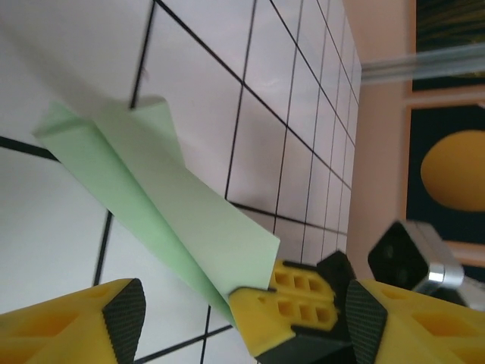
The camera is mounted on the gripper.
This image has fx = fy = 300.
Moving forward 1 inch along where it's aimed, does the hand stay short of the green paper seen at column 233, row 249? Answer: yes
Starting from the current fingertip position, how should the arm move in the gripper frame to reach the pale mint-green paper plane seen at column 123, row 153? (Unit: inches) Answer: 2.3 inches to the left, 0.8 inches up and 2.7 inches forward to get there.
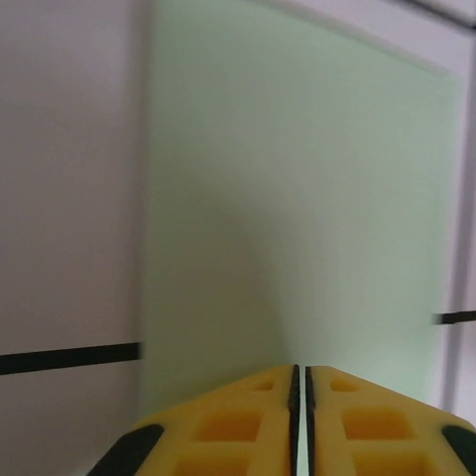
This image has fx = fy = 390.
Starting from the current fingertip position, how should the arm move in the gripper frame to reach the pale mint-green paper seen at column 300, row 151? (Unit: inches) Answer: 0.0 inches to the left, 1.9 inches up and 1.4 inches forward to get there.
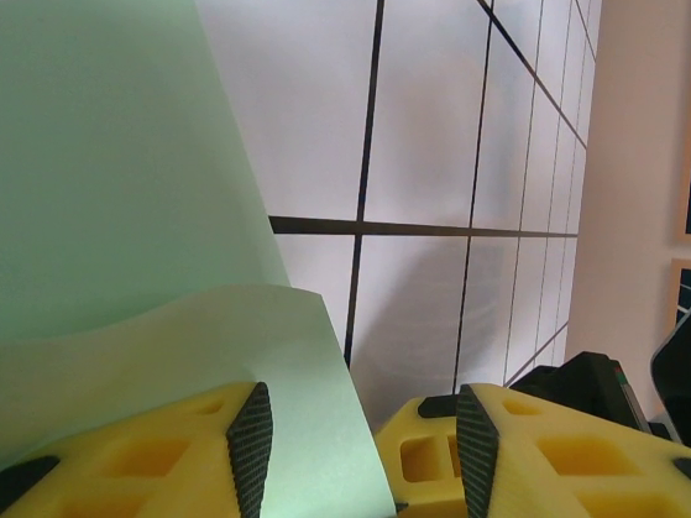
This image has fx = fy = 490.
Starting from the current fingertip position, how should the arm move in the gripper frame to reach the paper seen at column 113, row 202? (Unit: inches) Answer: 1.5 inches to the left, 1.7 inches up and 0.0 inches forward to get there.
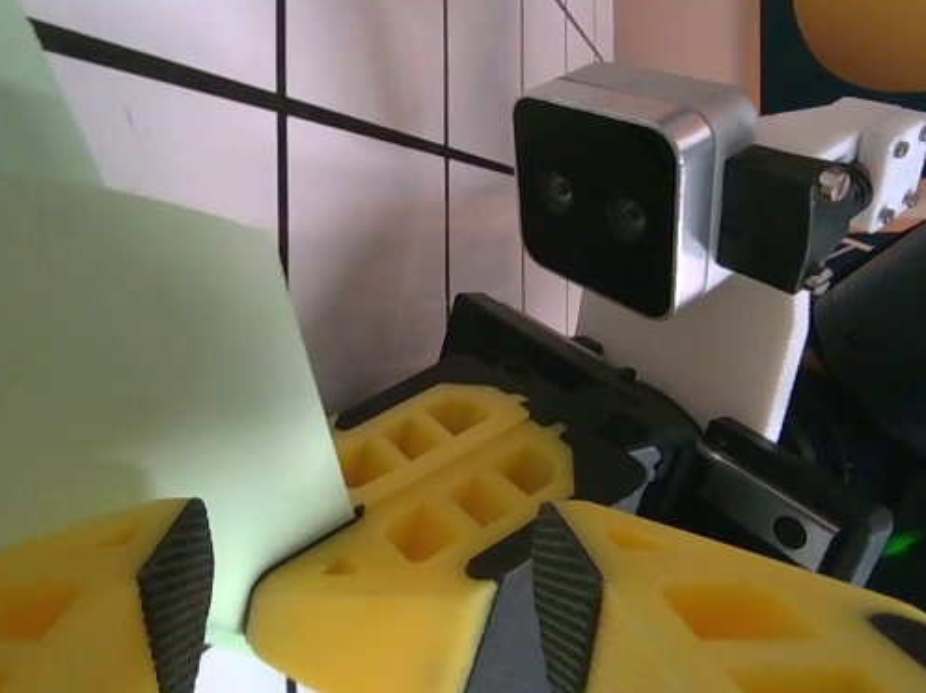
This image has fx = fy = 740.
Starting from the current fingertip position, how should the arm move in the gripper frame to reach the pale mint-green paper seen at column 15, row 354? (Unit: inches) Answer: 1.8 inches to the left, 0.8 inches up and 0.4 inches forward to get there.
